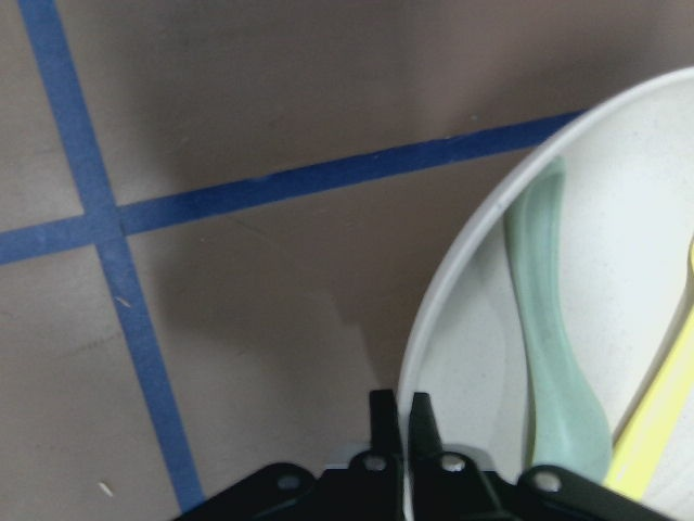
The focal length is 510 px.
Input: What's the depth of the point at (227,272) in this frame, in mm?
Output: The camera is 194 mm from the point at (227,272).
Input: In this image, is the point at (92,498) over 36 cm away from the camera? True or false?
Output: false
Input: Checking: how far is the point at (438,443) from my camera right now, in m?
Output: Its depth is about 0.120 m.
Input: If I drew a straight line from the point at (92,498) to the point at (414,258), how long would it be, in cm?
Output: Around 16.3 cm.
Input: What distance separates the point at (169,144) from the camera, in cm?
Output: 17.7 cm or so.
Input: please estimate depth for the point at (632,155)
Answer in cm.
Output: Roughly 17.4 cm from the viewpoint.
